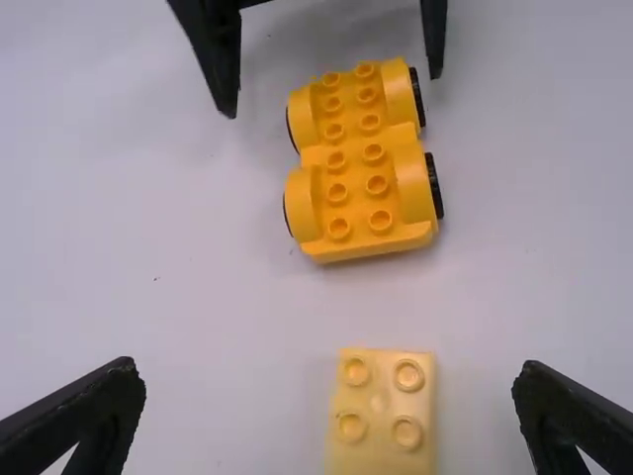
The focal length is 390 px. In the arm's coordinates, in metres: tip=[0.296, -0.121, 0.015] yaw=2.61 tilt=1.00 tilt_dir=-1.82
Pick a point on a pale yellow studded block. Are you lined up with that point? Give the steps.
Pale yellow studded block: at (381, 427)
Spot straight below the gripper: (366, 394)
Offset right in the picture ≈ 0.004 m
Offset up in the picture ≈ -0.009 m
Picture right, in the arm's axes = (cos(yaw), sin(yaw)) = (cos(2.61), sin(2.61)) = (-0.862, 0.507)
Picture up, in the arm's axes = (-sin(yaw), cos(yaw)) = (-0.507, -0.862)
Move = offset right × picture right + offset up × picture up = 0.004 × (-0.862, 0.507) + (-0.009) × (-0.507, -0.862) = (0.001, 0.010) m
Goal = tip + move = (0.296, -0.121) + (0.001, 0.010) = (0.297, -0.111) m
Length of the move = √(0.001² + 0.010²) = 0.010 m
Lined up (within 0.02 m)? 0.010 < 0.02, so yes
